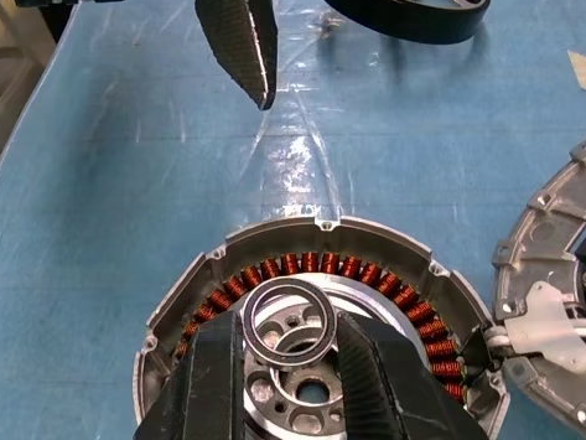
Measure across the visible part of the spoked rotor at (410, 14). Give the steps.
Real size ≈ 6.6 cm
Opposite edges: (341, 14), (483, 14)
Apparent size = 483 − 341 = 142 px
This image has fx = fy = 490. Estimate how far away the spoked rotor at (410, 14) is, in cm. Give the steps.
Distance from the camera = focal length × real size ÷ apparent size = 490 × 6.6 ÷ 142 = 22.8 cm
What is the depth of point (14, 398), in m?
0.172
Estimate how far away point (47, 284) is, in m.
0.195
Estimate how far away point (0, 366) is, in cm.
17.9
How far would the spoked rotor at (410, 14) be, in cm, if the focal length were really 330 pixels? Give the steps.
Distance from the camera = focal length × real size ÷ apparent size = 330 × 6.6 ÷ 142 = 15.3 cm
